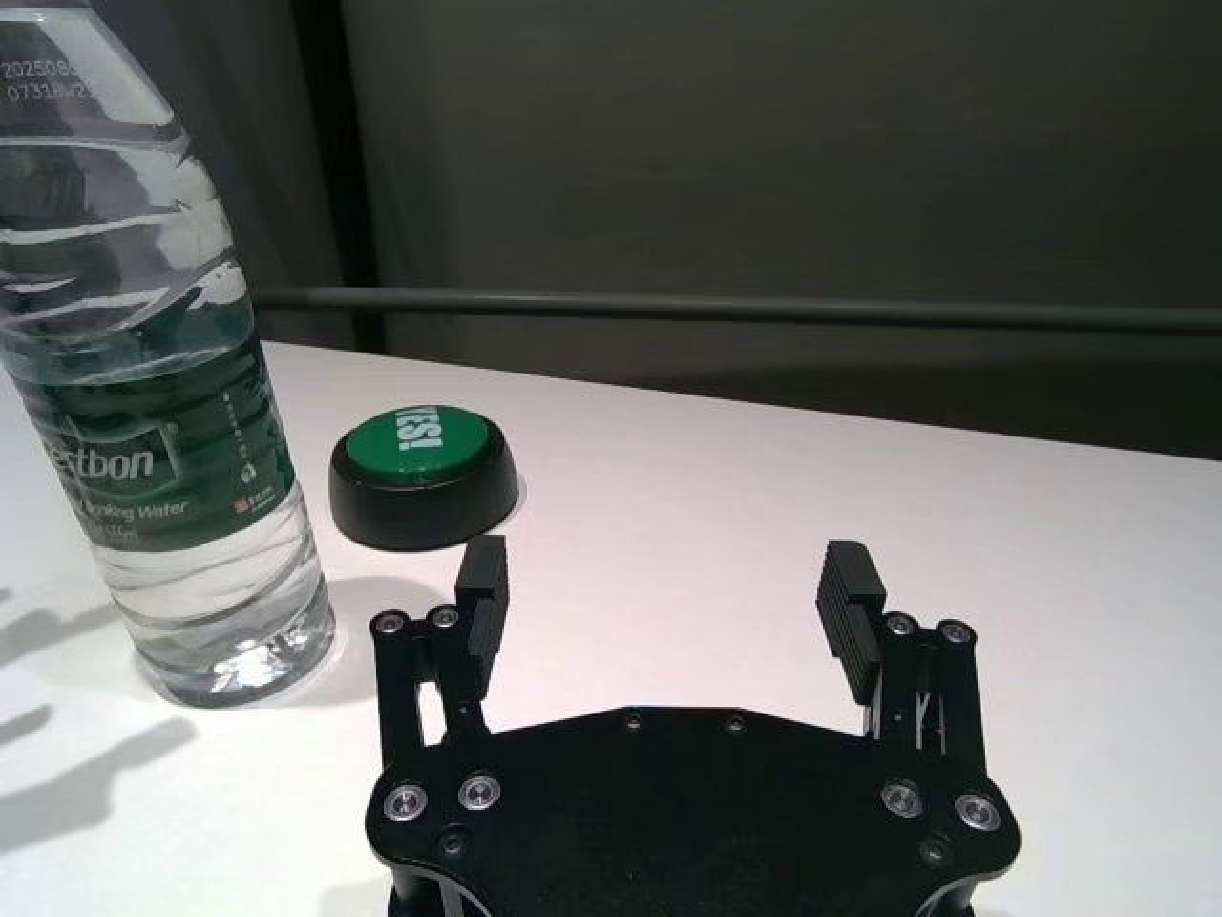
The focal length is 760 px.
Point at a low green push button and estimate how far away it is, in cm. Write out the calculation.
Pixel: (422, 472)
Edges: (331, 477), (516, 477)
Size in pixels = 516 - 331 = 185 px
Actual size: about 8.2 cm
Depth = focal length * actual size / size in pixels = 760 * 8.2 / 185 = 33.7 cm
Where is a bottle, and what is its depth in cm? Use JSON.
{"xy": [128, 342], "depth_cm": 18.8}
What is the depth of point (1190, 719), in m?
0.25
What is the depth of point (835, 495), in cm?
36.8
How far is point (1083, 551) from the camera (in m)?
0.33
